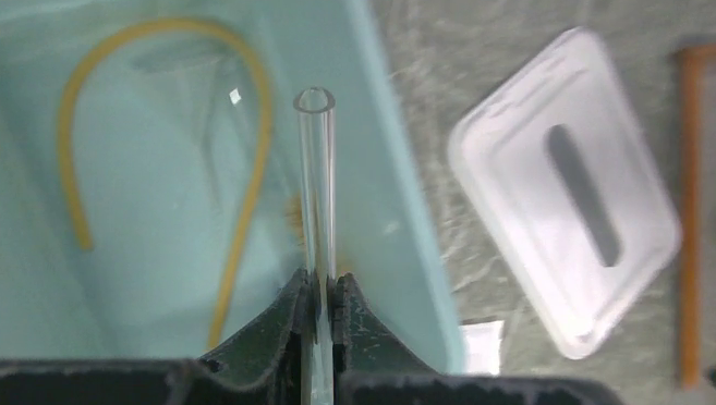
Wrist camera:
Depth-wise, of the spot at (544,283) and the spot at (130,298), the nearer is the spot at (130,298).
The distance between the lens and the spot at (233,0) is 12.2 inches.
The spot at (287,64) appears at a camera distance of 11.6 inches.
